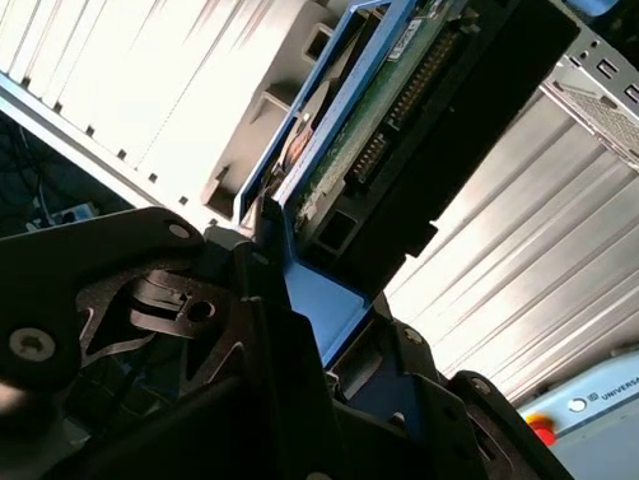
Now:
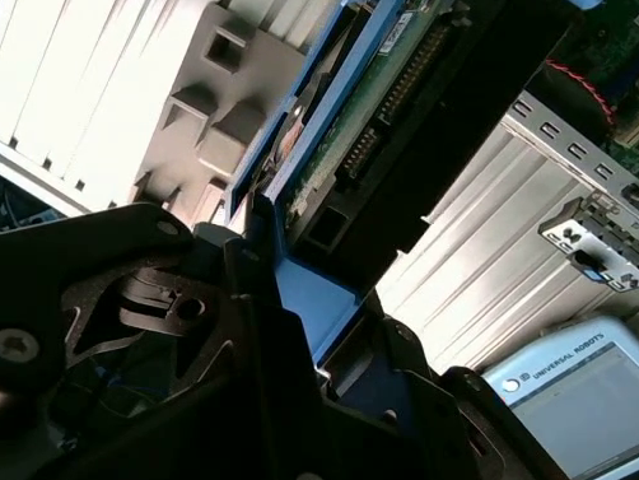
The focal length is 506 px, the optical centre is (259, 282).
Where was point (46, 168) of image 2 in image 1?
[121, 158]
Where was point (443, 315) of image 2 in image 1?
[511, 329]
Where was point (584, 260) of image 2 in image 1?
out of view
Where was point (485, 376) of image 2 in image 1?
[550, 394]
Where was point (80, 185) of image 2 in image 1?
[153, 177]
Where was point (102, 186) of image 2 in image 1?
[175, 179]
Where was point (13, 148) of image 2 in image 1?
[90, 136]
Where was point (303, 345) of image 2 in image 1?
on the gripper
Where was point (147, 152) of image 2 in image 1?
[227, 146]
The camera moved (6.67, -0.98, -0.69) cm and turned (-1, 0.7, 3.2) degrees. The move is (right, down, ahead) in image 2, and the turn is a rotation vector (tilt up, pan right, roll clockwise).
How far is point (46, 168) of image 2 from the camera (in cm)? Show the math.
Match in image 1: (121, 158)
Lens distortion: small
Without the rotation = (121, 158) rotated by (1, -0.7, -3.2) degrees = (107, 156)
Disparity in x = 107 - 46 = 61 px
Pixels from centre = 107 - 259 = -152 px
Depth = (focal length * move right - pixels from centre * move ahead) / disparity = (506 * 6.67 - (-152) * (-0.69)) / 61 = (3375.02 - 104.88) / 61 = 3270.14 / 61 = 53.6 cm
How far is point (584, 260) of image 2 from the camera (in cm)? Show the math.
Match in image 1: out of view, so can't triangulate
Depth: about 37.2 cm
